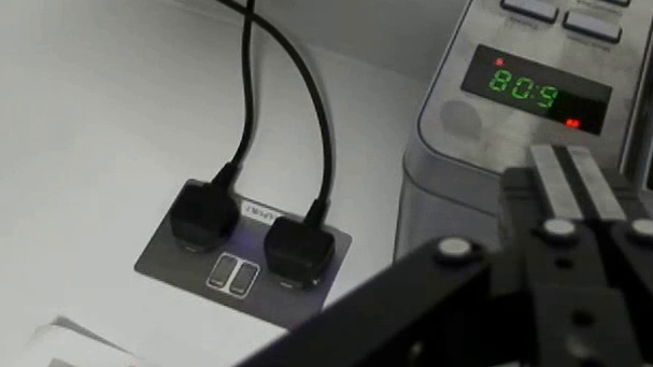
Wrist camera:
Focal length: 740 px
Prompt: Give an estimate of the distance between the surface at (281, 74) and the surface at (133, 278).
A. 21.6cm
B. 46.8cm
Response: A. 21.6cm

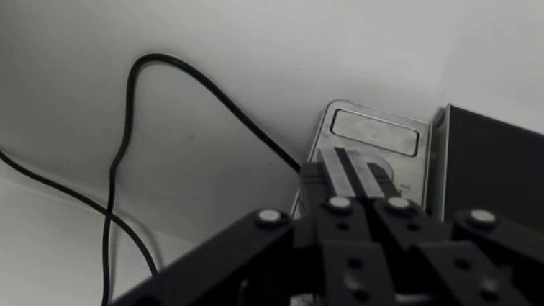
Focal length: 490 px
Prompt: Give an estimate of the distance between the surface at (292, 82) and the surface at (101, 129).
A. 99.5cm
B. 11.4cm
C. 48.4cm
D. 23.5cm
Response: D. 23.5cm

